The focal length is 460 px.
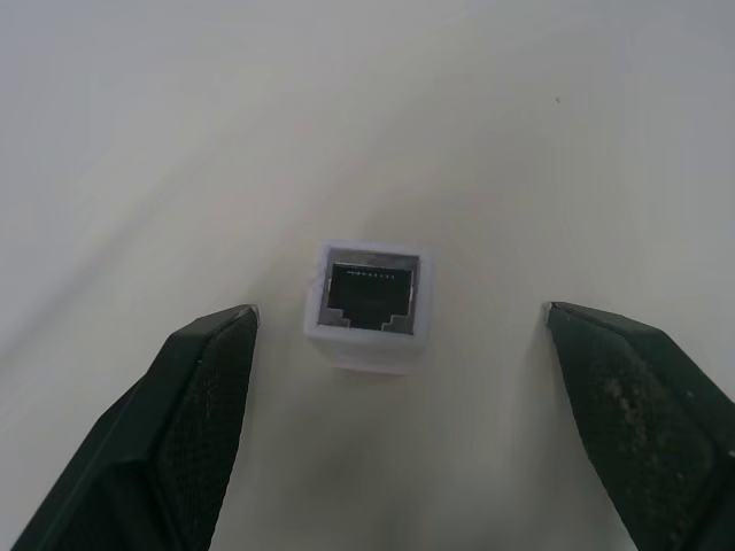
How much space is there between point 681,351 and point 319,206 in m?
0.085

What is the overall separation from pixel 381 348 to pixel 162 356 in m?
0.037

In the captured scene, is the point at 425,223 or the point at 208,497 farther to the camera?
the point at 425,223

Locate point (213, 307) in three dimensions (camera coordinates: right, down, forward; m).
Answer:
(-0.038, 0.007, 0.110)

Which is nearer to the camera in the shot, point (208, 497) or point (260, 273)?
point (208, 497)

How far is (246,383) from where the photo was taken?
0.094 meters

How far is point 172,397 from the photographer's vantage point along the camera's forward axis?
0.208 feet

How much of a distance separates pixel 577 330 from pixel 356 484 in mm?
56

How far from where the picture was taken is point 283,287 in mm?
111

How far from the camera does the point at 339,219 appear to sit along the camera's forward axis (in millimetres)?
117

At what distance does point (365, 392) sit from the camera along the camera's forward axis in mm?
102

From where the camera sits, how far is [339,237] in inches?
4.55

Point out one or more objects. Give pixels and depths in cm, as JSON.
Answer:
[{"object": "white coupler", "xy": [369, 305], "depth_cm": 8.6}]

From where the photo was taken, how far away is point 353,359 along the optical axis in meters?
0.095

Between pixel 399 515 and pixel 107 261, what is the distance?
9.5cm

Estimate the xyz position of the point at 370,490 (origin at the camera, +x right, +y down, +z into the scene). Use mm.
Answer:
(0, 45, 96)

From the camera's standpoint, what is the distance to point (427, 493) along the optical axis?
9.6 centimetres

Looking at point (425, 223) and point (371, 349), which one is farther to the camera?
point (425, 223)
